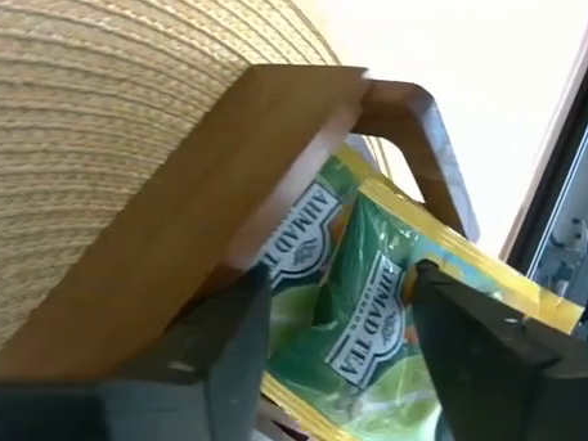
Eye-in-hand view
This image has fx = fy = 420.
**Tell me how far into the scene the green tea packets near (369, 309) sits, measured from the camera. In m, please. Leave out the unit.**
0.108

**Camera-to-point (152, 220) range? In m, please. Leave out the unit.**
0.110

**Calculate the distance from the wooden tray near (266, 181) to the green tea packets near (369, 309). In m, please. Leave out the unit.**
0.043

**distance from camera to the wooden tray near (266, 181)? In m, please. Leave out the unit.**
0.093

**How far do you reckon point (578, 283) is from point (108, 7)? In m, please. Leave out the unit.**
3.005

